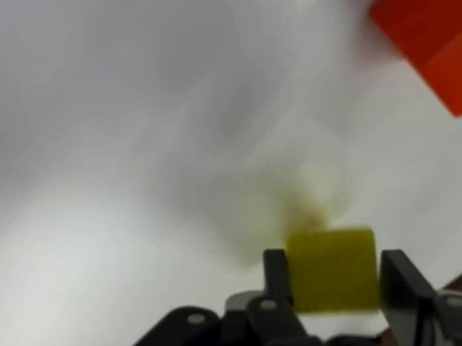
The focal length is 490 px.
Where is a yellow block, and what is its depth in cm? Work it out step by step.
Position in the image: (331, 256)
Endpoints: (330, 230), (334, 311)
Size in pixels = √((334 - 330)² + (311 - 230)²) = 81 px
Real size ≈ 2.8 cm
Depth = focal length × real size / size in pixels = 490 × 2.8 / 81 = 16.9 cm
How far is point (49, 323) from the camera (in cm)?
19.7
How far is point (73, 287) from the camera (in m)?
0.18
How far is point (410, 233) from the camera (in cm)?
24.8
